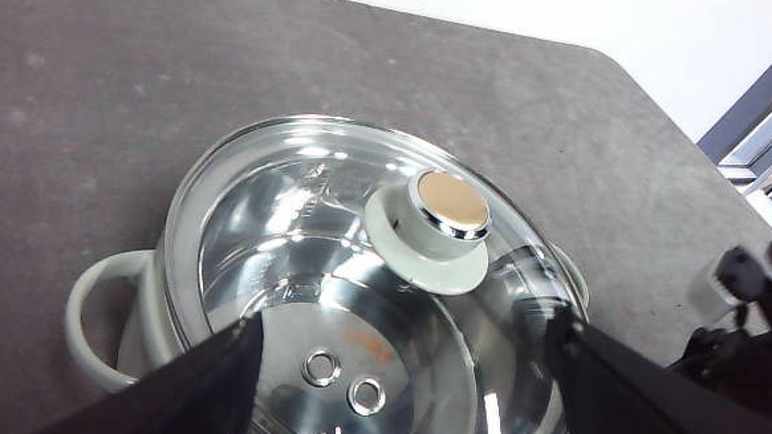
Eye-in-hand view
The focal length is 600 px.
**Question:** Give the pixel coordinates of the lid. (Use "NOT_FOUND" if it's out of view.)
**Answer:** 357,300

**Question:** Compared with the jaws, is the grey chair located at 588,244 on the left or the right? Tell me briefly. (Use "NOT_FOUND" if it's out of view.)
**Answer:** NOT_FOUND

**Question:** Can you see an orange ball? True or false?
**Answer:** False

